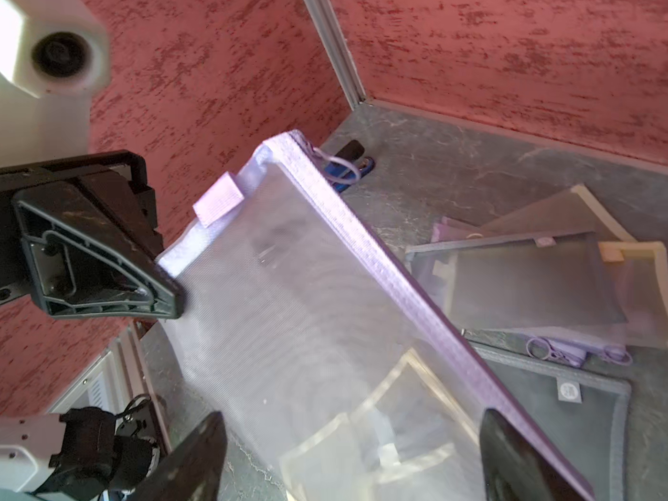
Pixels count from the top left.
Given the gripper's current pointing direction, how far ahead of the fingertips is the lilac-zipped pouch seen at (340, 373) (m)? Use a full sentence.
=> The along-axis distance from the fingertips to the lilac-zipped pouch seen at (340, 373) works out to 0.043 m.
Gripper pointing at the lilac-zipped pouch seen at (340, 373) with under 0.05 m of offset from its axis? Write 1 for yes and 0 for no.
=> 1
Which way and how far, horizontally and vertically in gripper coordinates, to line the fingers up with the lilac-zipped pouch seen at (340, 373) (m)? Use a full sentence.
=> To center the lilac-zipped pouch seen at (340, 373) on the tool axis, the gripper moves 0.003 m to the left and 0.022 m down.
